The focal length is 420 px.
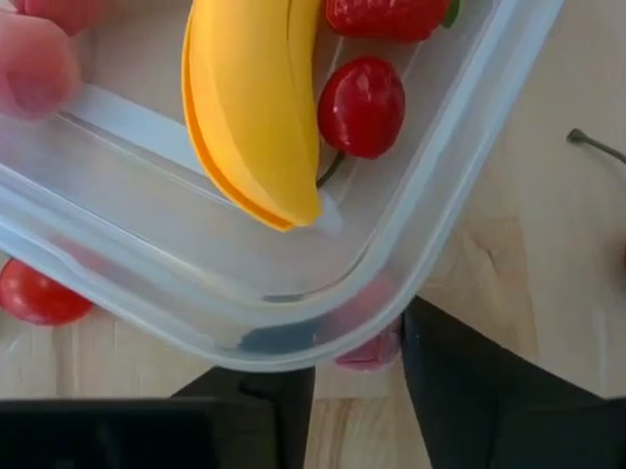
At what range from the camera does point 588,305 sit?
0.119m

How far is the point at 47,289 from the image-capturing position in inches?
4.57

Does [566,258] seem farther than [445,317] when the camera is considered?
Yes

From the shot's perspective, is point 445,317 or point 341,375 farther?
point 341,375

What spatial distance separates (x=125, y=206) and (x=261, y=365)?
90 millimetres

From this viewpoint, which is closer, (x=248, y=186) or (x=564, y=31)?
(x=248, y=186)

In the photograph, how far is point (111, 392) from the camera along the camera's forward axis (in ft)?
0.420

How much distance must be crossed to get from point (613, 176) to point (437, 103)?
56 mm

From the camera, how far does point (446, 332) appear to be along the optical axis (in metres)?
0.081

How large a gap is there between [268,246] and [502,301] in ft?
0.233

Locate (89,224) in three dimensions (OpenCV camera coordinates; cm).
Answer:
(-7.1, -0.3, 13.5)

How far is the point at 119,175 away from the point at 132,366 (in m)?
0.061

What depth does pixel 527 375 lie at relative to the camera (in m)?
0.064

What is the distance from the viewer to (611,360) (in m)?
0.116

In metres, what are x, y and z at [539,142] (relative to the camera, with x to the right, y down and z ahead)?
(0.069, -0.028, 0.127)

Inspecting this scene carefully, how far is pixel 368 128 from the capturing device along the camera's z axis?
0.109 meters

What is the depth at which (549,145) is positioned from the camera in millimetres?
126
